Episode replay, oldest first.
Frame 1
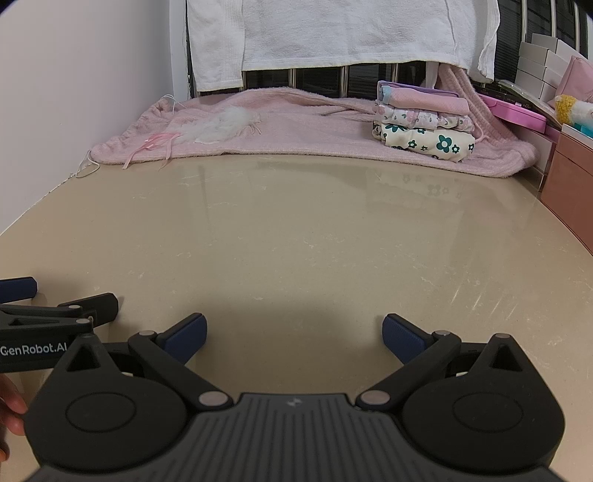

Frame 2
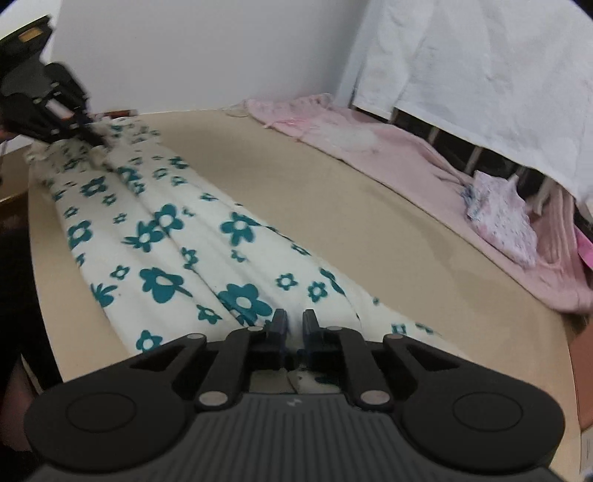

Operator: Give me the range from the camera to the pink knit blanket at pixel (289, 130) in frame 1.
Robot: 456 mm
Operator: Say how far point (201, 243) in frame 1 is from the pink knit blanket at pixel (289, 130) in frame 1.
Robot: 324 mm
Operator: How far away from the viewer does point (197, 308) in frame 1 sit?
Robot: 165 mm
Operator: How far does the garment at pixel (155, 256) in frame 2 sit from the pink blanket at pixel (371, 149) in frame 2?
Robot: 485 mm
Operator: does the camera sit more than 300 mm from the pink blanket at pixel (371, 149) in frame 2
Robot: Yep
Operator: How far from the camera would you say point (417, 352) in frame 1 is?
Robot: 97 mm
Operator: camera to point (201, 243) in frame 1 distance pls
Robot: 218 mm
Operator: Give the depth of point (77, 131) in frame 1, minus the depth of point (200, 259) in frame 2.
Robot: 225 mm
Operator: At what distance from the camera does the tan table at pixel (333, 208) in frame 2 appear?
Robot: 323 mm
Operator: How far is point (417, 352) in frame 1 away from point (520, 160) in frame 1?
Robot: 500 mm
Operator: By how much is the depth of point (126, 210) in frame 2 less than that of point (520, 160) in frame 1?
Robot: 183 mm
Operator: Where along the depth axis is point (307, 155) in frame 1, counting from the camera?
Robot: 399 mm
